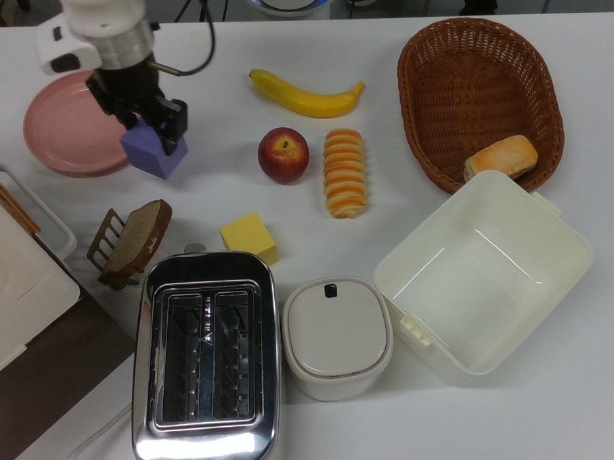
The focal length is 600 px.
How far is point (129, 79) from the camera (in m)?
0.716
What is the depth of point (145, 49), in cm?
69.5
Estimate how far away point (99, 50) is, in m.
0.664
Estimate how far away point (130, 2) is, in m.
0.646
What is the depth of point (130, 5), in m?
0.649
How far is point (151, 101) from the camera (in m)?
0.760
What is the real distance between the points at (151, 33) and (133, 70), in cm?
4.7
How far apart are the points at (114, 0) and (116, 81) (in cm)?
11.3
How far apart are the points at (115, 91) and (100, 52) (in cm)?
6.9
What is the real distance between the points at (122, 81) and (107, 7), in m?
0.105
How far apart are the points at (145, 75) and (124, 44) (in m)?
0.063
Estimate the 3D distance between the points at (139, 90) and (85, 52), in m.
0.083
